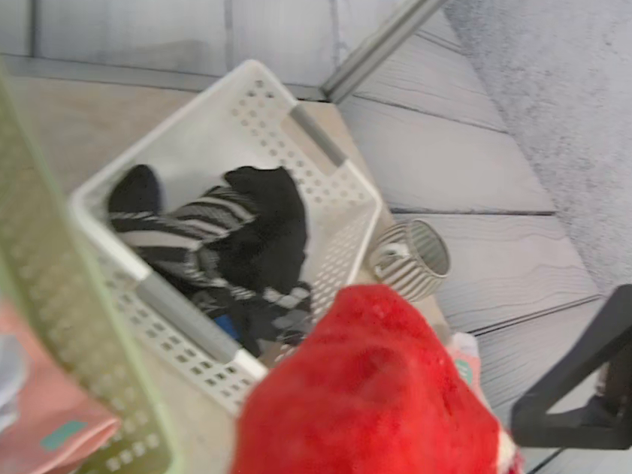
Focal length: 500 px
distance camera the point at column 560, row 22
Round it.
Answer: 25 in
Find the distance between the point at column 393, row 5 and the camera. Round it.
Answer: 29 in
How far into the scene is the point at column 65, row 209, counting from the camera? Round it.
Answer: 13 in
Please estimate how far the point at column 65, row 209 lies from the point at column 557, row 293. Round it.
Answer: 24 in
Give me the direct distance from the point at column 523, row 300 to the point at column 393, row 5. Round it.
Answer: 18 in
